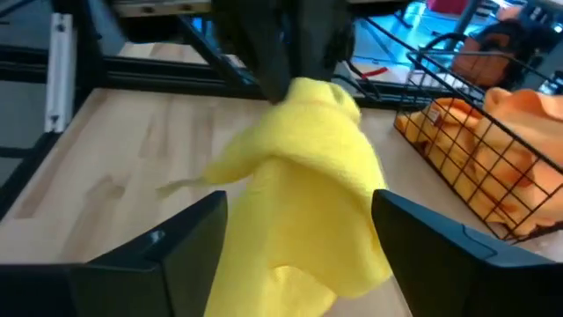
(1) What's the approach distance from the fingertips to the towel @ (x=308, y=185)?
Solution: 1.8 cm along the approach axis.
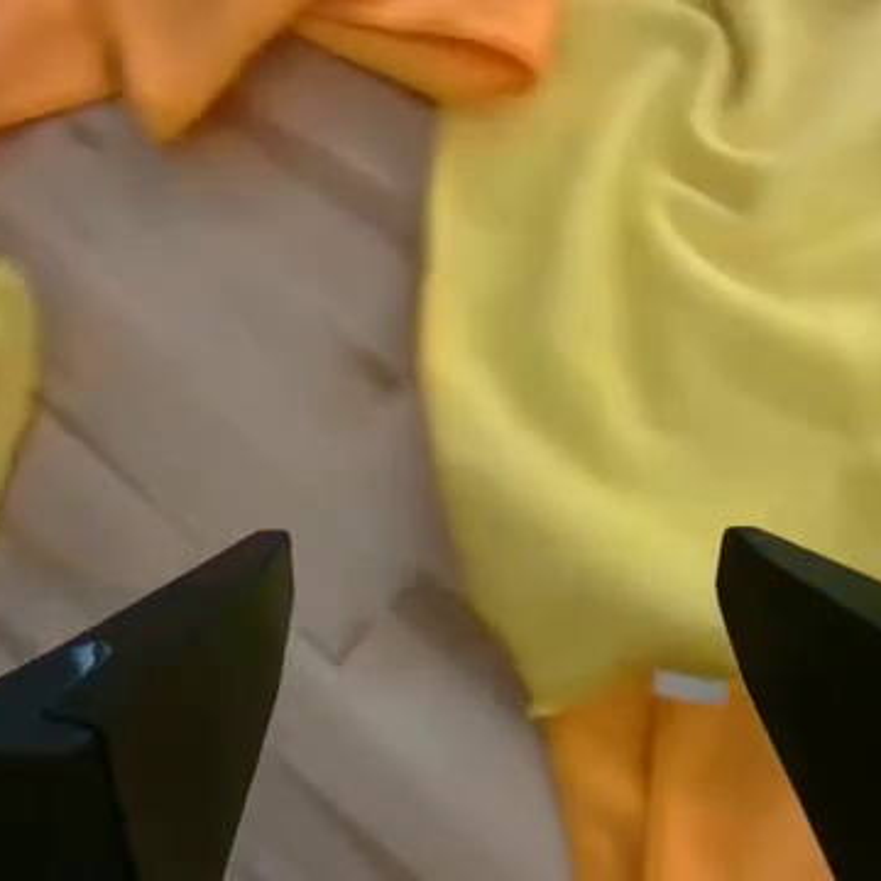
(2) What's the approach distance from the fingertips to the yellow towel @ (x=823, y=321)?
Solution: 17.0 cm along the approach axis.
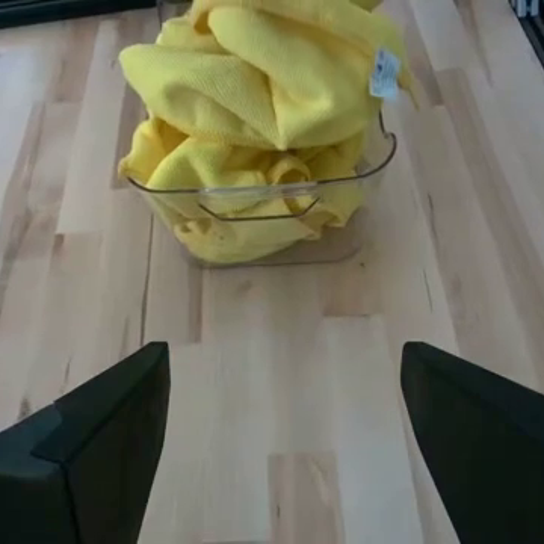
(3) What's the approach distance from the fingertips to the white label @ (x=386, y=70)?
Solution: 20.7 cm along the approach axis.
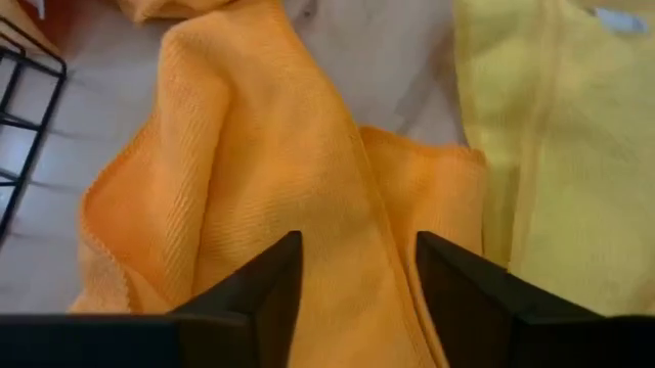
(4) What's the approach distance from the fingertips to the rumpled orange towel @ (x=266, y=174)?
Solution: 3.7 cm along the approach axis.
